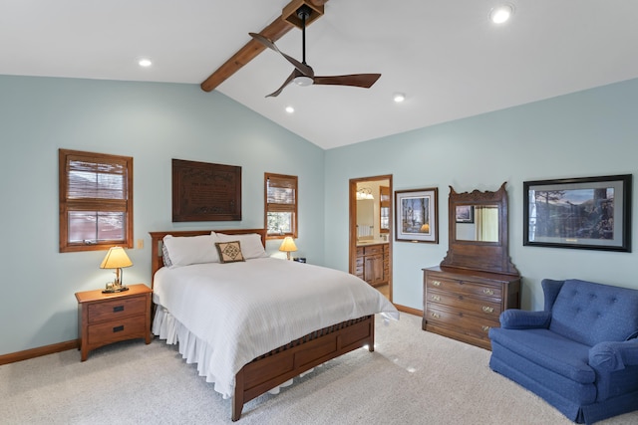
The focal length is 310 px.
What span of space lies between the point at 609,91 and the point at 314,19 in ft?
9.82

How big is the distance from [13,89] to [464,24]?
446cm

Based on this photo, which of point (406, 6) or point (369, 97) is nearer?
point (406, 6)

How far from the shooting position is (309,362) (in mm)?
2770

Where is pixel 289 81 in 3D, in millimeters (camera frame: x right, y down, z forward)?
(-260, -1165, 2719)

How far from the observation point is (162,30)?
2.85 metres

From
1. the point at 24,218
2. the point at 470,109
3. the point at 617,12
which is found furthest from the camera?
the point at 470,109

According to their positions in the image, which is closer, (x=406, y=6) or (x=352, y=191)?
(x=406, y=6)

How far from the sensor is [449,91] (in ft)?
11.9

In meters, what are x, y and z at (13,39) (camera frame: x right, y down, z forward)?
(-2.56, -1.45, 2.57)

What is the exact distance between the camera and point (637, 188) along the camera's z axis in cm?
289

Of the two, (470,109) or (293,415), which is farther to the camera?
(470,109)

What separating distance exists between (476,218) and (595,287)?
1.38 metres

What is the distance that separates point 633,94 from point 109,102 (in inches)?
221

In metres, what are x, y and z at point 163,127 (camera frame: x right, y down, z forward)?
(-2.11, -1.15, 4.18)

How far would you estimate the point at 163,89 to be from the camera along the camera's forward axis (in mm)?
4176

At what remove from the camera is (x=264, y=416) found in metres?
2.31

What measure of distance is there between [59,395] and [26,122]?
8.96 ft

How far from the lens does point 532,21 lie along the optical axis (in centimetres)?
249

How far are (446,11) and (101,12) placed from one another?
2779 millimetres

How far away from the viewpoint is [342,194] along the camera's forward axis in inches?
228

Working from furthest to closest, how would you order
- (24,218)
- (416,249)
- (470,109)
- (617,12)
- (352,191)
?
(352,191), (416,249), (470,109), (24,218), (617,12)

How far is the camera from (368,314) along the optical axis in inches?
125
